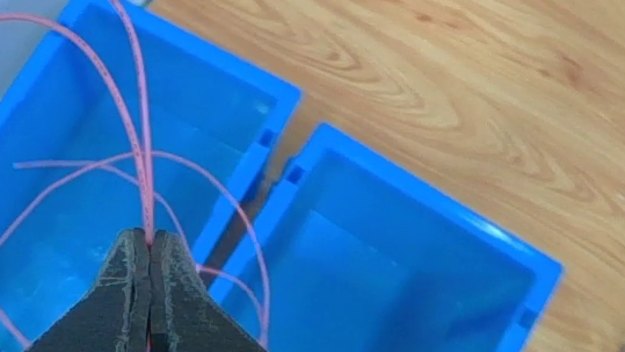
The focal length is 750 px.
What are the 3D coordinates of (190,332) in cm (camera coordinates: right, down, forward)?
(-1.5, 2.0, 9.3)

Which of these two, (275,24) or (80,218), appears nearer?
(80,218)

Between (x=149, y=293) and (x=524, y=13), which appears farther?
(x=524, y=13)

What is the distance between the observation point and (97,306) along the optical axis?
101 mm

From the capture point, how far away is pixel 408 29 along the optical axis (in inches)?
23.54

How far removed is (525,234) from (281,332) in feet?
0.606

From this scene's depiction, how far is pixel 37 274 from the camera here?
49.2cm

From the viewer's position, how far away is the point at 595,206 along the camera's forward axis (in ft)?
1.889

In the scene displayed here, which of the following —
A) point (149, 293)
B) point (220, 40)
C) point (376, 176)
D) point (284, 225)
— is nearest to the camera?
point (149, 293)

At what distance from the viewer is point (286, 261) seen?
52.4 cm

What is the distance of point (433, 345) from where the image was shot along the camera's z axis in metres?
0.521

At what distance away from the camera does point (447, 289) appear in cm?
52.3

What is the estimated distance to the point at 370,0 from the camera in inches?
23.67

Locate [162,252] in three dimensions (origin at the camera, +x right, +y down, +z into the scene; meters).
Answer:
(-0.026, 0.013, 0.130)

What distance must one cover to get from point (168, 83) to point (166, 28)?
0.191 feet

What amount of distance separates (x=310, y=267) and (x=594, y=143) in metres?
0.228

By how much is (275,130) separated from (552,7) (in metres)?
0.292
